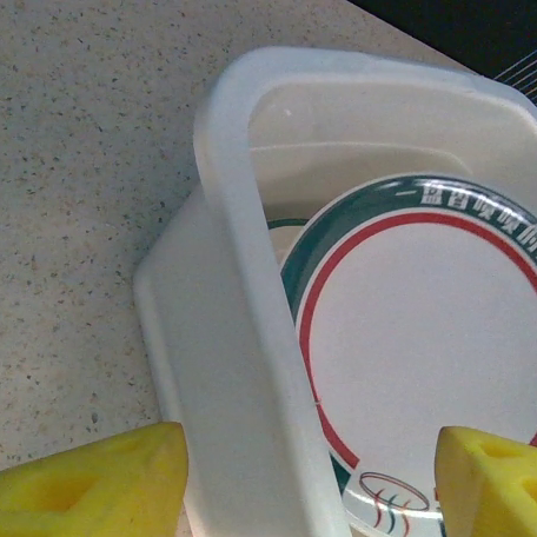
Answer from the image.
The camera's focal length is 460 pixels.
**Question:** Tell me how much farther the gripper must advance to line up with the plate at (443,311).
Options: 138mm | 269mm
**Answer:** 138mm

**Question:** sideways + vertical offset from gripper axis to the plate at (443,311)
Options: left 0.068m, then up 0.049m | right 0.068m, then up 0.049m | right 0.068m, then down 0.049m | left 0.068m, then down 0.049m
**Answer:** right 0.068m, then down 0.049m

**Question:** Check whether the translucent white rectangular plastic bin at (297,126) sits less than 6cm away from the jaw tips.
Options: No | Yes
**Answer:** No

